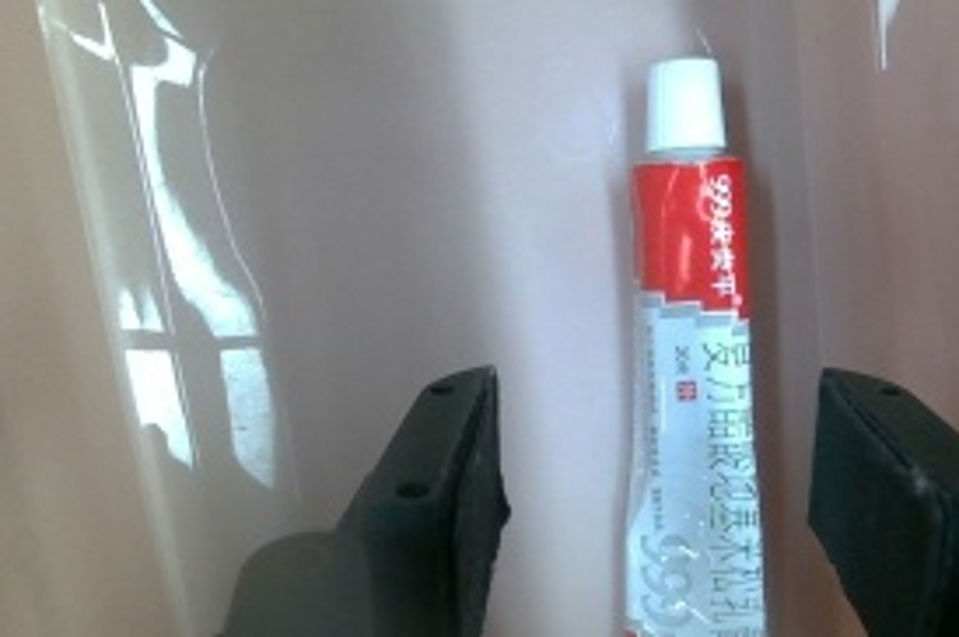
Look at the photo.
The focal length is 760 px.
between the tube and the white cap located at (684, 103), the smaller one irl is the white cap.
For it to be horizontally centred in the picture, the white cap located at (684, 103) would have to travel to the left.
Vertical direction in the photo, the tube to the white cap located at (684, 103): up.
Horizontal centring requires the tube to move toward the left.
